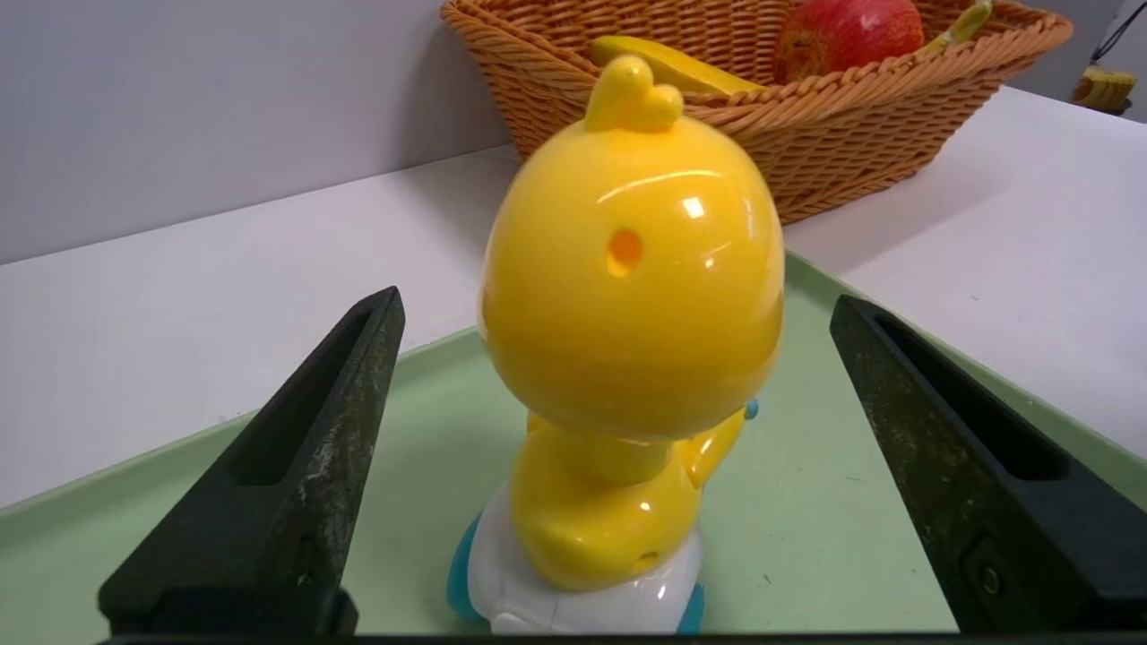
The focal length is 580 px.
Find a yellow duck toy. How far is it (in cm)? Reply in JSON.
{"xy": [631, 307], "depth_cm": 7.7}
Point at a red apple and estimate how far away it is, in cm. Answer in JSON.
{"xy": [842, 34], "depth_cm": 31.7}
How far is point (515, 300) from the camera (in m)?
0.083
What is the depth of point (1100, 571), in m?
0.063
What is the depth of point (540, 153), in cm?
8.6
